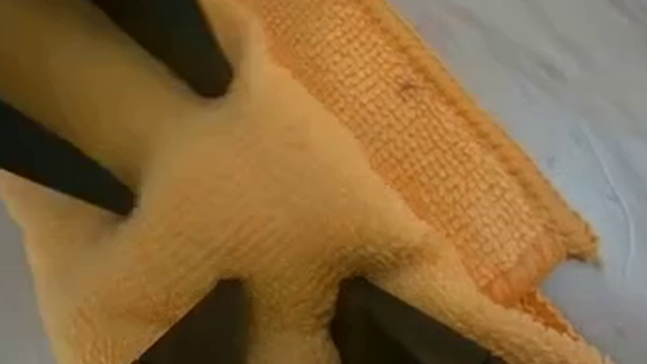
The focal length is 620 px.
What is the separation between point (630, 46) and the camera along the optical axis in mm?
110

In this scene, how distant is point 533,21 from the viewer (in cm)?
11.3

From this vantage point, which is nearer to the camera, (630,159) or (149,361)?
(149,361)

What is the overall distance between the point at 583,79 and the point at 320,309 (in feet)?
0.191

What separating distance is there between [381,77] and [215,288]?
4.8 cm

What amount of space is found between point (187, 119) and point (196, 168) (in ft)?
0.033

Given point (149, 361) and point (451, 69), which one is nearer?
point (149, 361)

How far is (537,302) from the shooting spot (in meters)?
0.103

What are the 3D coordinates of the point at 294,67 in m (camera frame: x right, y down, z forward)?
(-0.006, -0.022, 0.118)

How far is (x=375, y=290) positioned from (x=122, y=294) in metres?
0.043

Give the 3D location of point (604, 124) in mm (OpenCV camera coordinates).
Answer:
(45, -9, 108)

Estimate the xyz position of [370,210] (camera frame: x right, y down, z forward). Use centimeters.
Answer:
(0.7, 0.5, 10.3)

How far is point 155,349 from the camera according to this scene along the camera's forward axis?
0.074 metres

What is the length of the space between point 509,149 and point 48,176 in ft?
0.254

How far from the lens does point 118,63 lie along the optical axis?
0.349 ft

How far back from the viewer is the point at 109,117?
10.7cm

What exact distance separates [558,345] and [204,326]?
0.177ft

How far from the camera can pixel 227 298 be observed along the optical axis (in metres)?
0.094

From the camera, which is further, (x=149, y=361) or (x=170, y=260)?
(x=170, y=260)

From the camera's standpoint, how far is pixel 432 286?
0.101 m

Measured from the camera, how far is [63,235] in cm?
10.9
